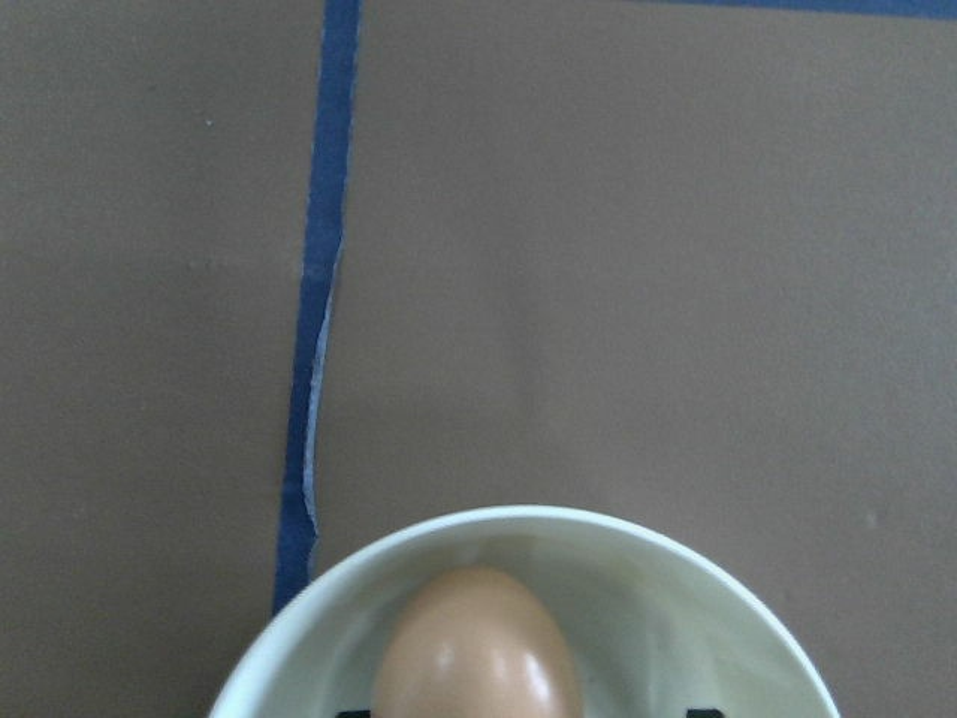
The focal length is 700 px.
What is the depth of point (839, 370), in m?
0.178
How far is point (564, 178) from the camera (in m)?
0.183
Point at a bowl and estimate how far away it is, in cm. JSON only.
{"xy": [672, 599], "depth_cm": 15.3}
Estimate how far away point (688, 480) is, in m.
0.176
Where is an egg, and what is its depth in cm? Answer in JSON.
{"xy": [474, 642], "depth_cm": 13.7}
